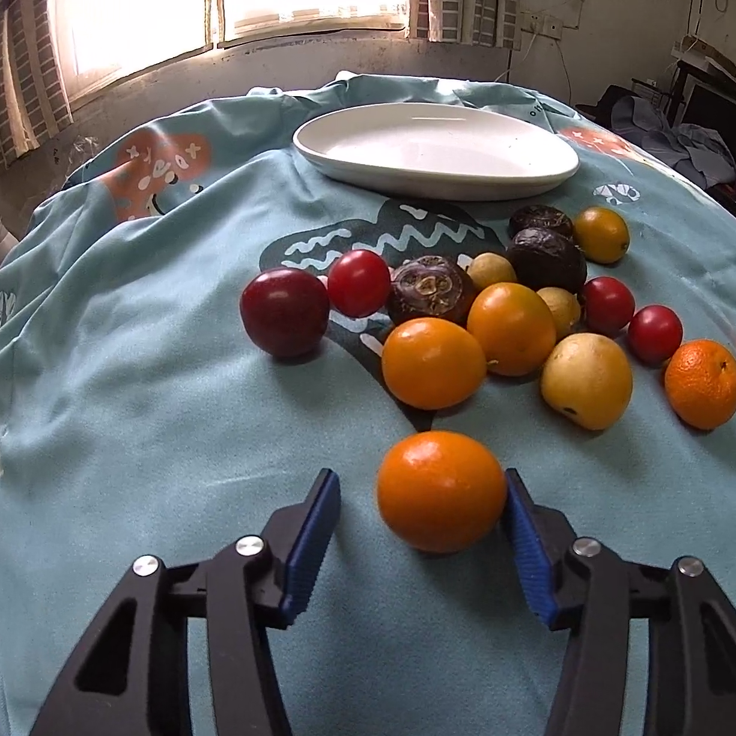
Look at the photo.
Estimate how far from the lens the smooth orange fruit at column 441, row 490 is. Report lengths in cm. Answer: Somewhere near 9.1 cm.
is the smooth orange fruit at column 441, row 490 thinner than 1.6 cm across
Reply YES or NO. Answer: NO
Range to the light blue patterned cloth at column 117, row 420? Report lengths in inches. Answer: Approximately 5.0 in.
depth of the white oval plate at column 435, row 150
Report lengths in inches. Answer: Close to 11.9 in.
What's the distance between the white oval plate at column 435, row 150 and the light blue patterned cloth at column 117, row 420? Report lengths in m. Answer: Straight line: 0.335 m.
